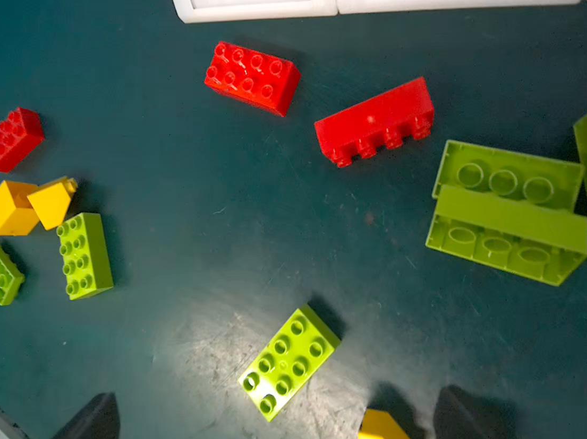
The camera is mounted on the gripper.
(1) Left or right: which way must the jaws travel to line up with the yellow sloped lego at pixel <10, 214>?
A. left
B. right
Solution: A
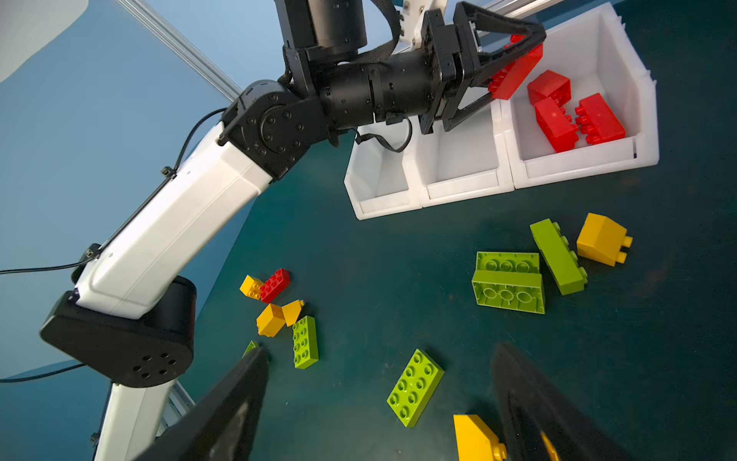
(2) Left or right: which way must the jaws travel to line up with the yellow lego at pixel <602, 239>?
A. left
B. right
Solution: B
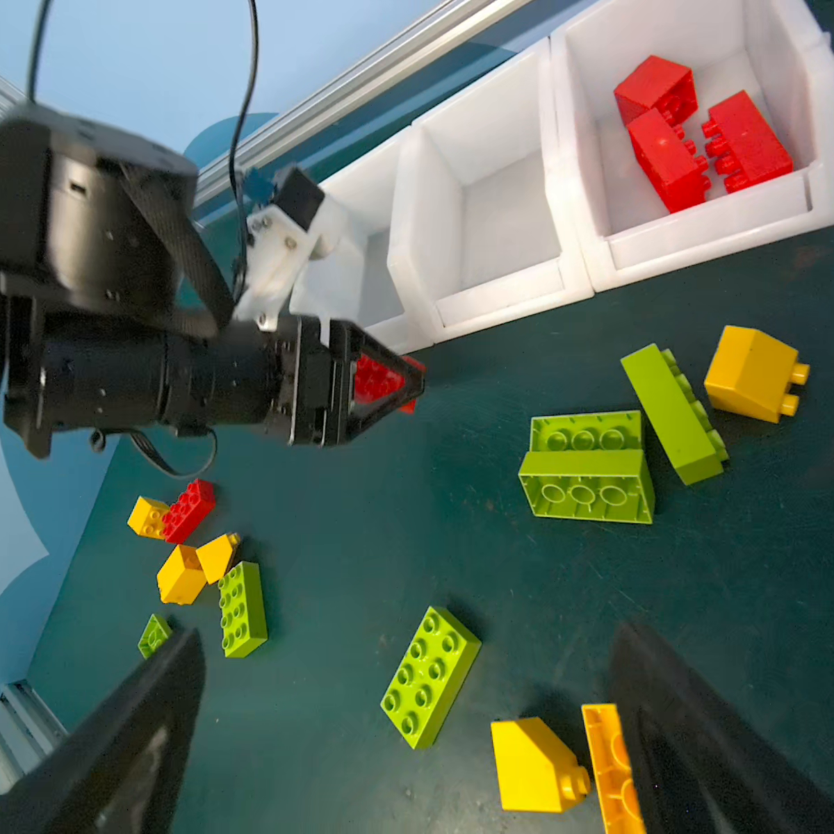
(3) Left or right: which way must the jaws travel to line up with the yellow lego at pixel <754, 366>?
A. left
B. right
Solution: B
